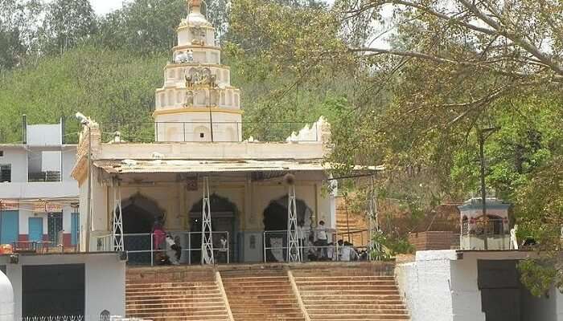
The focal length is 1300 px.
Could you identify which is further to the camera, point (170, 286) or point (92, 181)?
point (92, 181)

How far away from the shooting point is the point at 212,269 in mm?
34094

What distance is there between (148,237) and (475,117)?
628 inches

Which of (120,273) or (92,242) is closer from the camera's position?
(120,273)

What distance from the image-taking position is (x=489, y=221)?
32844 millimetres

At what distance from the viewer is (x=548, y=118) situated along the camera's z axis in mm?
29453

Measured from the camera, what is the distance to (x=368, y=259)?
35.9 metres

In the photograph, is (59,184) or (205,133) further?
(59,184)

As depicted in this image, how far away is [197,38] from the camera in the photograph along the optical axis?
147 feet

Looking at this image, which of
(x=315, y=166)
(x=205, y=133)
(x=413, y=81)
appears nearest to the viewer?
(x=413, y=81)

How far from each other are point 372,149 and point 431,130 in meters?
1.51

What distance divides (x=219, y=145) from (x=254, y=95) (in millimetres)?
37283

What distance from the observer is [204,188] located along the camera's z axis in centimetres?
3612

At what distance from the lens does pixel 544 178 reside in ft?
80.1

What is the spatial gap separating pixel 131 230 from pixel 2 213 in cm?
2044

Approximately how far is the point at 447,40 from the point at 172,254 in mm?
14490

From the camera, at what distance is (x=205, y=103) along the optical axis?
143 ft

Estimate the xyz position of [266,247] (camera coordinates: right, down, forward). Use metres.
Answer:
(-0.44, 2.61, 38.91)

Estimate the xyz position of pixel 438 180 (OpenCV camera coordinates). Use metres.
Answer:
(3.25, 0.42, 26.92)

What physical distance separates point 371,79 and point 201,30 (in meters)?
19.8

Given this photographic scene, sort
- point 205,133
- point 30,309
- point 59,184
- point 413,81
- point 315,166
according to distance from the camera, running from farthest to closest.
point 59,184 > point 205,133 > point 315,166 > point 30,309 > point 413,81

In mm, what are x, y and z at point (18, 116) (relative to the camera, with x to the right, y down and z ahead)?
(-15476, -2575, 76500)

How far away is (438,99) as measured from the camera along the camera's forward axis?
2433 cm
